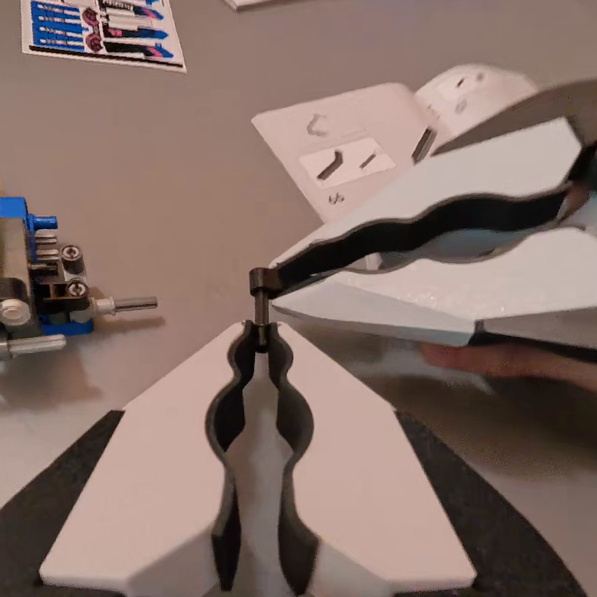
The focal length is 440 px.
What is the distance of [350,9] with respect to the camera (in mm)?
387

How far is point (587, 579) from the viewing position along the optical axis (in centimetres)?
17.5

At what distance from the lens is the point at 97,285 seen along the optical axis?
7.04 inches

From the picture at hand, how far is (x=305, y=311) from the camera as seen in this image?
149 mm

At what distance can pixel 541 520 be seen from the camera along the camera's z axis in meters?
0.184

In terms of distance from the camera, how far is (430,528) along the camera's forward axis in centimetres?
6.8

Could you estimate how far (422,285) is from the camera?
0.456 ft

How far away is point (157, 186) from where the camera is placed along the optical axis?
22.1cm

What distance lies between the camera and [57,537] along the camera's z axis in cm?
6.1
